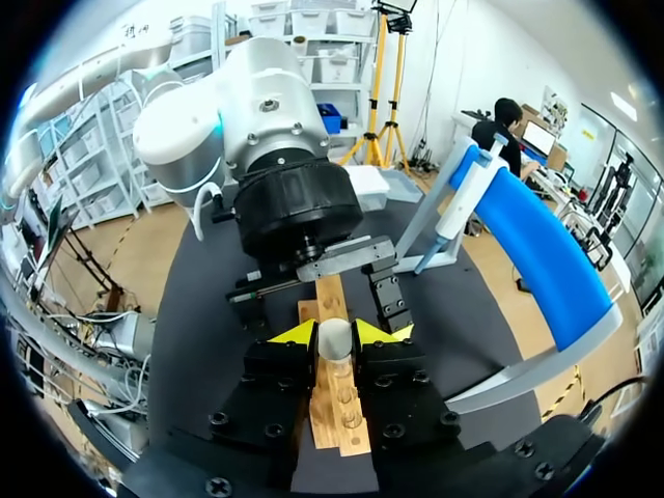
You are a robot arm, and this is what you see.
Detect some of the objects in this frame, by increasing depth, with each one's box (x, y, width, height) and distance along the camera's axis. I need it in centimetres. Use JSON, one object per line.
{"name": "white storage bin", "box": [345, 166, 44, 46], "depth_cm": 50.4}
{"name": "white storage bin", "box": [298, 57, 18, 27], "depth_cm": 113.5}
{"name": "white storage bin", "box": [319, 55, 39, 28], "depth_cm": 123.1}
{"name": "blue storage bin", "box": [317, 103, 24, 32], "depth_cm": 147.0}
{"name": "white storage bin", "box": [142, 183, 28, 19], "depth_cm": 157.2}
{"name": "yellow tripod", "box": [378, 33, 32, 140], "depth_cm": 171.4}
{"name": "yellow tripod", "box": [339, 13, 48, 155], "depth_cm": 175.5}

